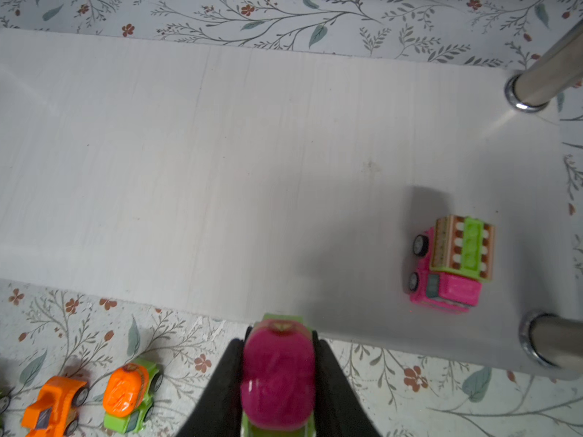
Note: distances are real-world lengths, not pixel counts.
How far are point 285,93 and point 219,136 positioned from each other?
6.0cm

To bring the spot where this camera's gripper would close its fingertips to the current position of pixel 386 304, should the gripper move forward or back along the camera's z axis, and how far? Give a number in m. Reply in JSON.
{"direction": "forward", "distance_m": 0.065}

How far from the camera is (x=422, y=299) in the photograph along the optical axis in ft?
0.486

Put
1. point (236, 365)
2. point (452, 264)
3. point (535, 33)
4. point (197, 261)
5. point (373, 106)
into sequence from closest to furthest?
point (236, 365) → point (452, 264) → point (197, 261) → point (373, 106) → point (535, 33)

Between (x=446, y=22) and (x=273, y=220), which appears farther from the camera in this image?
(x=446, y=22)

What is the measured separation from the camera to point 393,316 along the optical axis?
0.159 meters

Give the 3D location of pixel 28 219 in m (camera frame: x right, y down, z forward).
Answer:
(-0.195, 0.000, 0.172)

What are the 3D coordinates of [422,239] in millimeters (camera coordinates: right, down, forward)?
(81, 12, 157)

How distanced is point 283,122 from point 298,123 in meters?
0.012

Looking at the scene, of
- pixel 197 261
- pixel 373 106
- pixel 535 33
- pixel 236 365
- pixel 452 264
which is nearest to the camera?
pixel 236 365

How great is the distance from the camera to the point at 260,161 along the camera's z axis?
0.584 ft

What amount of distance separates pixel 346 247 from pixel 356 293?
28 millimetres

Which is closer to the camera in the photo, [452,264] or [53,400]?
[452,264]

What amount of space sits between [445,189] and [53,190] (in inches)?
11.24

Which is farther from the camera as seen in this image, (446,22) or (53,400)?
(446,22)

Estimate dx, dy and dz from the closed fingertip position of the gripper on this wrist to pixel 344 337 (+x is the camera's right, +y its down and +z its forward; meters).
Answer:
(0.038, 0.021, 0.061)

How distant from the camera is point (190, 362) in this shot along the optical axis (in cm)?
21.5

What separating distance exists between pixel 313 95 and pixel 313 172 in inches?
2.35

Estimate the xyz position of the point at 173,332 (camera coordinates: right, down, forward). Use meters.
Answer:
(-0.107, 0.097, 0.219)

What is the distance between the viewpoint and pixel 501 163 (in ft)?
0.582

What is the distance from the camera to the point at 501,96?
18.8cm

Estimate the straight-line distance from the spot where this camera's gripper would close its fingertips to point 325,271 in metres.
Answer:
0.075

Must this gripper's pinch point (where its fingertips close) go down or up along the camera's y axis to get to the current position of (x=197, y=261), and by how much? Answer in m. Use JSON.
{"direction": "up", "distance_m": 0.021}

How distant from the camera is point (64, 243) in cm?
16.8

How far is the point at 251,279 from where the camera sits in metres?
0.163

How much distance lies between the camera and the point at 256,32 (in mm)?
278

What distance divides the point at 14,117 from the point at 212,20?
21.7 cm
